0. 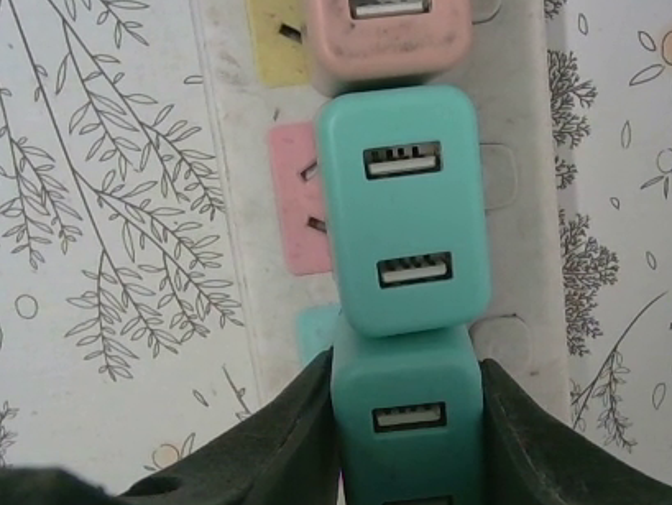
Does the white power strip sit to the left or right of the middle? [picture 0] Right.
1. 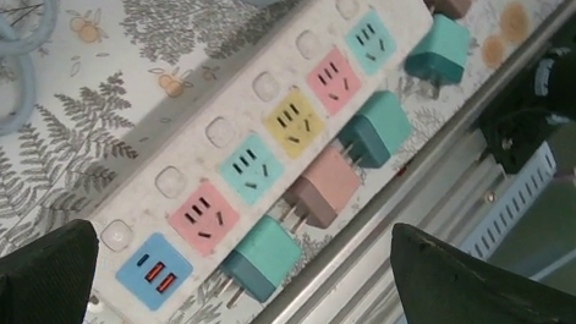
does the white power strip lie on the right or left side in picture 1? Left.
